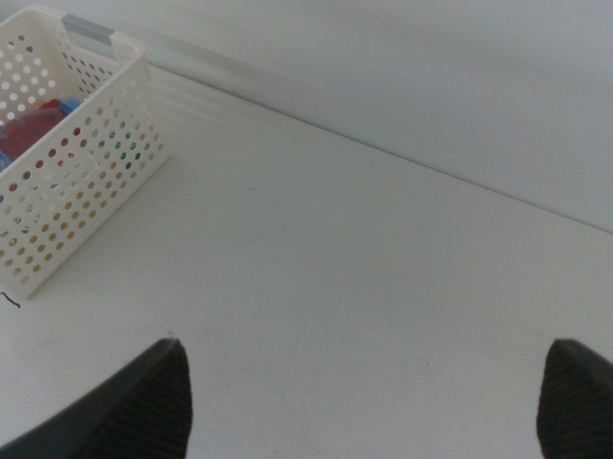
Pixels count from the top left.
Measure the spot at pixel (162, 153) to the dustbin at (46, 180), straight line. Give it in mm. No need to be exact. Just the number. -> 173
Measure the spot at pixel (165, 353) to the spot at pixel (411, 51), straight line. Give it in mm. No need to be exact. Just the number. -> 492
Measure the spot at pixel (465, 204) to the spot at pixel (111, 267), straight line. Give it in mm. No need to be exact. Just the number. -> 385
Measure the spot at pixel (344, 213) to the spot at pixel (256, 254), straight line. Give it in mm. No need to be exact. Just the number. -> 107
